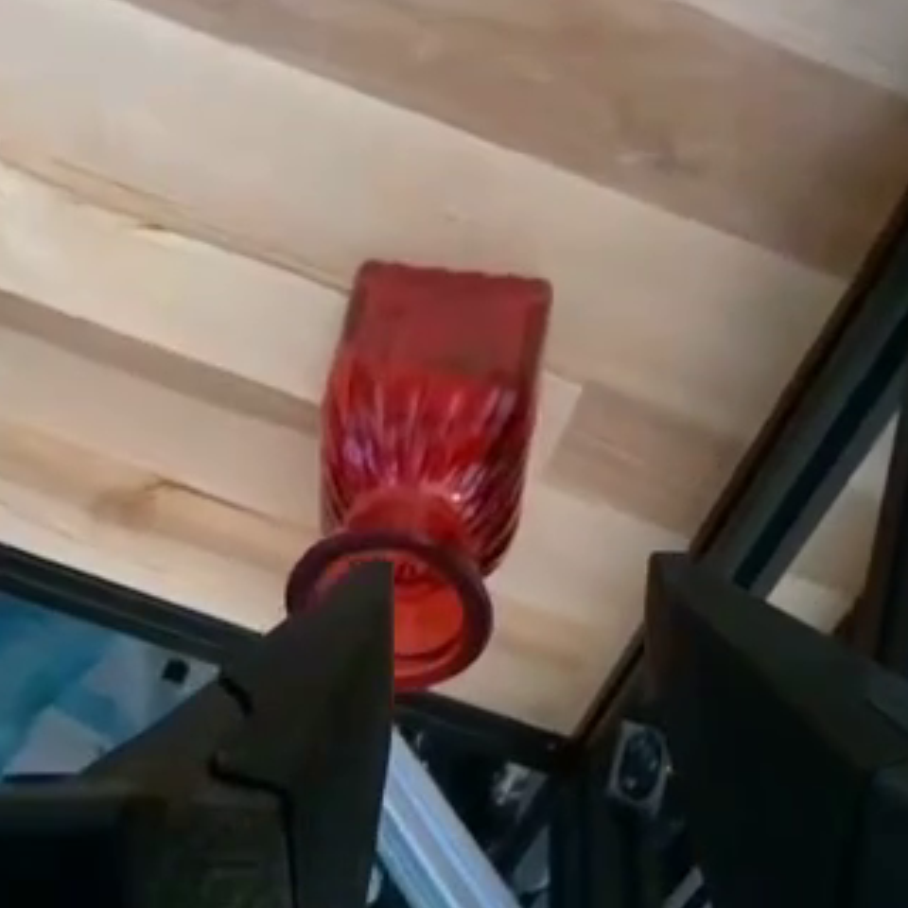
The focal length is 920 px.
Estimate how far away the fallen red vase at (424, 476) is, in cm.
20.1
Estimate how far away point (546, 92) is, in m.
0.222
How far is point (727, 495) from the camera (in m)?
0.269
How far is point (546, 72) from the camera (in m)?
0.220
